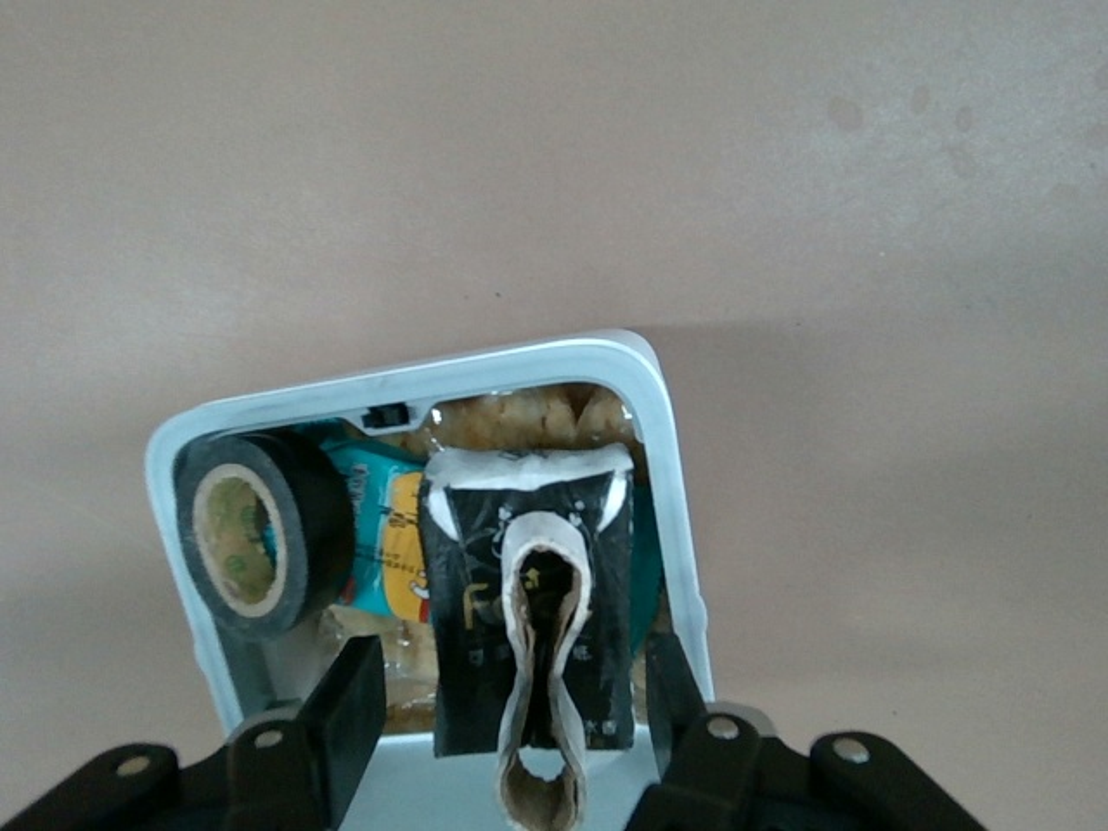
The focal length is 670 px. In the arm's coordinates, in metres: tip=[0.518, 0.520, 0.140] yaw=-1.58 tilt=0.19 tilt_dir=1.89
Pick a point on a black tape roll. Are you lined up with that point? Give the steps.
Black tape roll: at (251, 527)
Spot straight below the gripper: (514, 662)
Gap right in the picture: about -0.085 m
Gap up in the picture: about 0.022 m
Picture right, in the arm's axes = (cos(yaw), sin(yaw)) = (cos(-1.58), sin(-1.58)) = (-0.009, -1.000)
Picture up, in the arm's axes = (-sin(yaw), cos(yaw)) = (1.000, -0.009)
Move = gap right * picture right + gap up * picture up = -0.085 * (-0.009, -1.000) + 0.022 * (1.000, -0.009) = (0.023, 0.085) m
Target = tip + move = (0.518, 0.520) + (0.023, 0.085) = (0.541, 0.605) m
Distance to move = sqrt(0.023^2 + 0.085^2) = 0.088 m
Lined up (within 0.02 m)? 0.088 >= 0.02, so no
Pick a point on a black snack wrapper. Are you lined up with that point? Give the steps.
Black snack wrapper: at (466, 608)
Spot straight below the gripper: (514, 662)
Gap right in the picture: about -0.012 m
Gap up in the picture: about 0.013 m
Picture right, in the arm's axes = (cos(yaw), sin(yaw)) = (cos(-1.58), sin(-1.58)) = (-0.009, -1.000)
Picture up, in the arm's axes = (-sin(yaw), cos(yaw)) = (1.000, -0.009)
Move = gap right * picture right + gap up * picture up = -0.012 * (-0.009, -1.000) + 0.013 * (1.000, -0.009) = (0.013, 0.012) m
Target = tip + move = (0.518, 0.520) + (0.013, 0.012) = (0.531, 0.532) m
Distance to move = sqrt(0.013^2 + 0.012^2) = 0.018 m
Lined up (within 0.02 m)? 0.018 < 0.02, so yes
